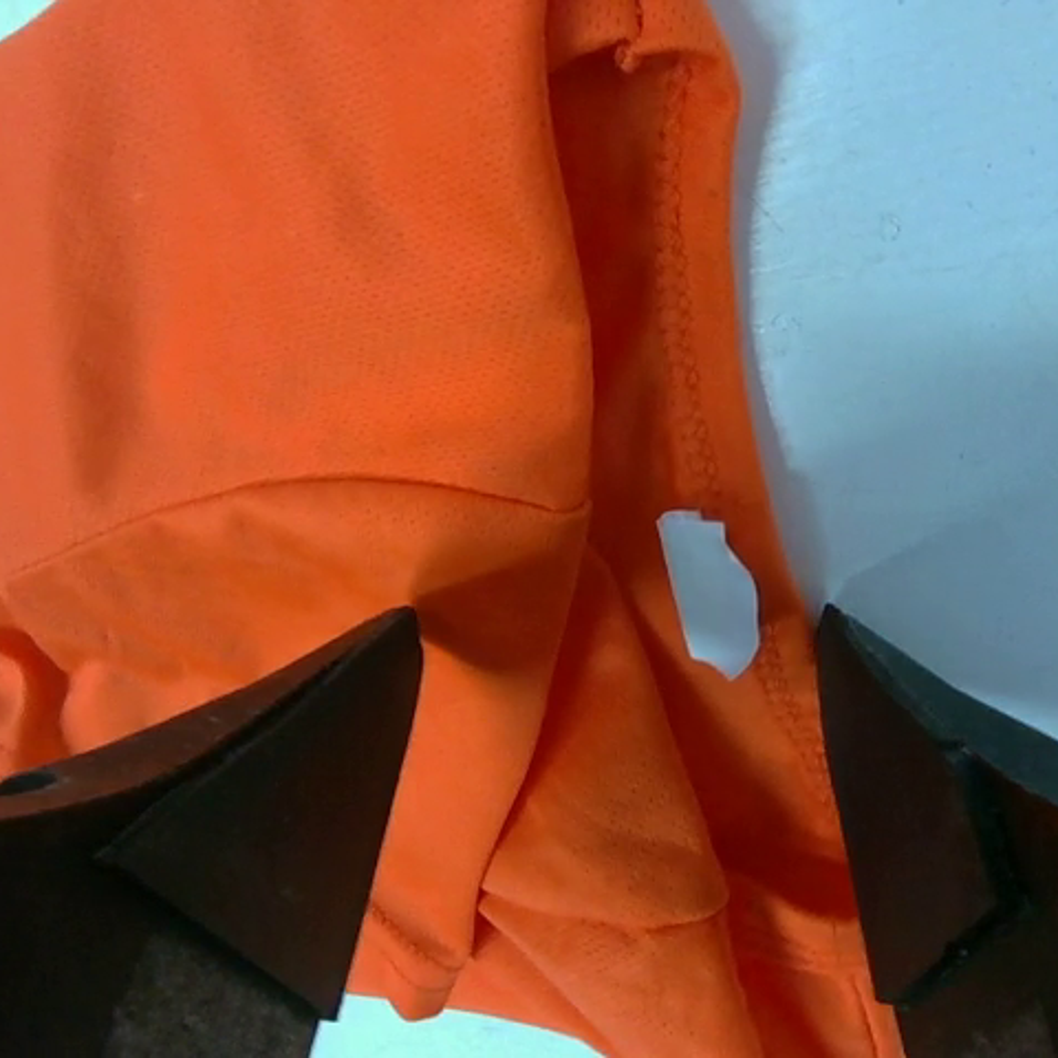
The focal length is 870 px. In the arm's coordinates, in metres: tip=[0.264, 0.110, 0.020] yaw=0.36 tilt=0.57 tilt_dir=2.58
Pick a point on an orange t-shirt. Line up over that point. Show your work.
Orange t-shirt: at (331, 307)
Spot straight below the gripper: (624, 620)
Error right in the picture ≈ -0.046 m
Error up in the picture ≈ 0.053 m
Picture right, in the arm's axes = (cos(yaw), sin(yaw)) = (cos(0.36), sin(0.36)) = (0.936, 0.352)
Picture up, in the arm's axes = (-sin(yaw), cos(yaw)) = (-0.352, 0.936)
Move = error right × picture right + error up × picture up = -0.046 × (0.936, 0.352) + 0.053 × (-0.352, 0.936) = (-0.062, 0.033) m
New position = tip + move = (0.264, 0.110) + (-0.062, 0.033) = (0.202, 0.143) m
Length of the move = √((-0.062)² + 0.033²) = 0.070 m
Already lined up (within 0.02 m)? 0.070 ≥ 0.02, so no
